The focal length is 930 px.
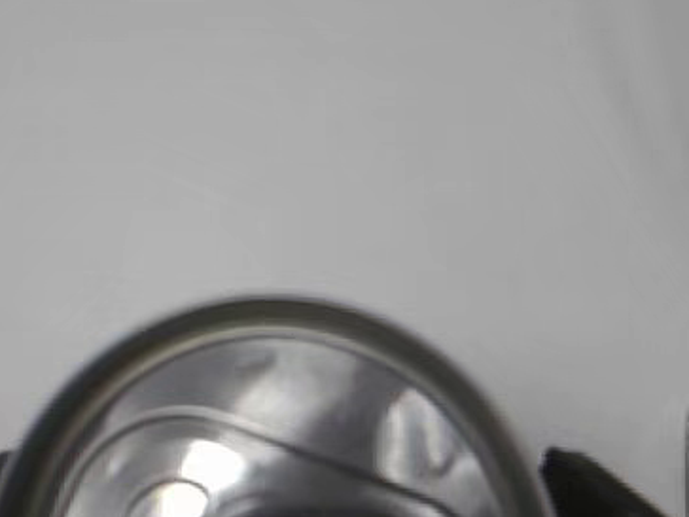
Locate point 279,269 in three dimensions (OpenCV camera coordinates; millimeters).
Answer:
(-16, 3, 220)

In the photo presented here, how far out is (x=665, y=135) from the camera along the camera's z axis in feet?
0.768

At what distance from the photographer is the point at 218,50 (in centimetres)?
23.4

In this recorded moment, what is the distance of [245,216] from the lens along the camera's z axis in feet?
0.730

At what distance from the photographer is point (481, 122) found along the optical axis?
233 millimetres

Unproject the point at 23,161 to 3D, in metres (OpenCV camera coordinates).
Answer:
(-0.078, -0.024, 0.223)

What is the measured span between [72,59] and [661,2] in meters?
0.149

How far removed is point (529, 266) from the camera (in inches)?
8.79

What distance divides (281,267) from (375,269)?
22 millimetres

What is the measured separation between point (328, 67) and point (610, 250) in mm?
81

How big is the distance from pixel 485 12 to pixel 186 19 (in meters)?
0.076

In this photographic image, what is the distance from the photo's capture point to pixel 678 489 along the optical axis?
8.46 inches

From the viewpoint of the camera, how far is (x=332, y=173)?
0.745ft

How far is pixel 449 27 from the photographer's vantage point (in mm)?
239

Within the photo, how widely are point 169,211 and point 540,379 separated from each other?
95mm

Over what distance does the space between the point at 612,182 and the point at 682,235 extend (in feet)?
0.066

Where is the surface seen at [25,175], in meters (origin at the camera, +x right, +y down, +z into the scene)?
(-0.078, -0.020, 0.222)

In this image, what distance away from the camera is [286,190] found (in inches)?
8.86
